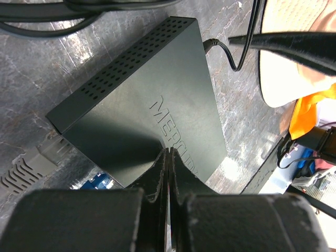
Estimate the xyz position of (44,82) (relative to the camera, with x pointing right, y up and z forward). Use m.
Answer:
(-0.063, 0.022, 0.102)

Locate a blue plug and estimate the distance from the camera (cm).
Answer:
(98, 181), 13.3 cm

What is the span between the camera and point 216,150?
0.21 meters

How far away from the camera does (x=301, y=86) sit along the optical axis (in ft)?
1.05

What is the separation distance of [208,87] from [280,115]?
0.33 metres

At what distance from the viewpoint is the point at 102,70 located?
118 mm

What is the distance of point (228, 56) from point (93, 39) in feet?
0.37

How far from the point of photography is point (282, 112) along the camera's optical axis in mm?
421

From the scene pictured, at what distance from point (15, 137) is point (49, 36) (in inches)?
2.07

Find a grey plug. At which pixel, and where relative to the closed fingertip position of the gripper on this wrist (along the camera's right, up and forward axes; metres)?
(49,156), offset (-0.059, 0.004, -0.048)

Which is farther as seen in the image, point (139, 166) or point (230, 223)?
point (139, 166)

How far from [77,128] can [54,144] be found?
1.6 cm

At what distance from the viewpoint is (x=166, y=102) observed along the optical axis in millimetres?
132

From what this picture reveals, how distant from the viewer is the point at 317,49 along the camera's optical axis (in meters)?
0.10

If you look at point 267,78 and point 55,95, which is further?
point 267,78

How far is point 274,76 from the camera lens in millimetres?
284

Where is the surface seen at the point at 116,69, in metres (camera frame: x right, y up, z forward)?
(-0.030, 0.032, 0.113)

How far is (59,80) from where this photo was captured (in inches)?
4.18

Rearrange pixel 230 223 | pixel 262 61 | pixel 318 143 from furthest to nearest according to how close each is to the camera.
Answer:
pixel 318 143 → pixel 262 61 → pixel 230 223
